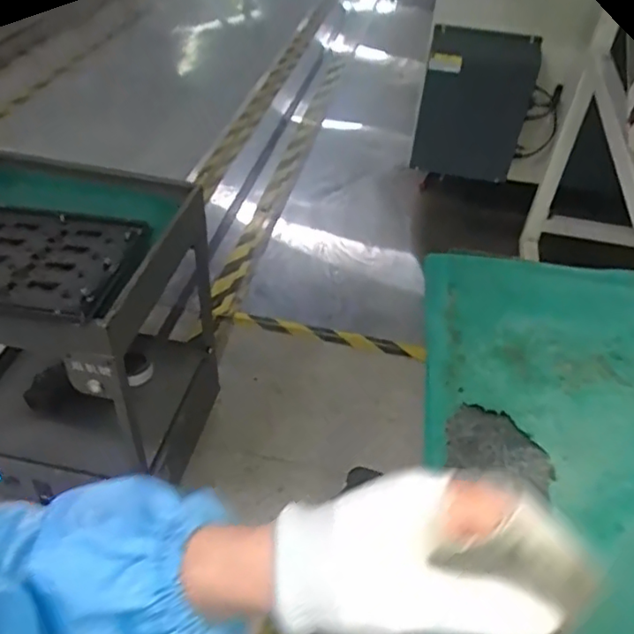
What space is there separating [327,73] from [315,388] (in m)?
1.655

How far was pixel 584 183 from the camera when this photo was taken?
1541 millimetres

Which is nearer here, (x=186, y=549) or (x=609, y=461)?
(x=186, y=549)

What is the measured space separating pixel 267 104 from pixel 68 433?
5.488 ft

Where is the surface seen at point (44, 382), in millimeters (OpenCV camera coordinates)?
(-569, 138, 1253)

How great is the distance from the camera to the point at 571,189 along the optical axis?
156.5 centimetres

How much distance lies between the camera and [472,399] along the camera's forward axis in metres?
0.519

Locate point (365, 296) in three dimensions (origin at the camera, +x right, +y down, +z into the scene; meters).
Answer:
(0.138, -0.060, 1.728)

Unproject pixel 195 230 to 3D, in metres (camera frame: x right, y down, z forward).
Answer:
(-0.204, -0.145, 1.013)

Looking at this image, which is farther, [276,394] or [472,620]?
[276,394]

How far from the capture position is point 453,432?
50.0 centimetres

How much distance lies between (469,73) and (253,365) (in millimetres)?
944

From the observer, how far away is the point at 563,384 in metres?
0.543

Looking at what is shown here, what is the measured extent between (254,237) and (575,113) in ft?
3.384

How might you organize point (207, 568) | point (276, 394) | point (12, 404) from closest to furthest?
1. point (207, 568)
2. point (12, 404)
3. point (276, 394)

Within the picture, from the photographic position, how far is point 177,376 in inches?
51.47

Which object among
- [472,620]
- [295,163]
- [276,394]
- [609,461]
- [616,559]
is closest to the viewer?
[472,620]

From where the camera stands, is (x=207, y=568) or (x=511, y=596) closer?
(x=511, y=596)

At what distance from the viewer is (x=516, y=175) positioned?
179.4 cm

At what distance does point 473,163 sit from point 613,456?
141.2 centimetres

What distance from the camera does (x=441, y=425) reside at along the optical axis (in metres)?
0.502

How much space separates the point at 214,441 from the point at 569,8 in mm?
1367

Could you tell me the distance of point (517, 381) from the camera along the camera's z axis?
0.545 meters
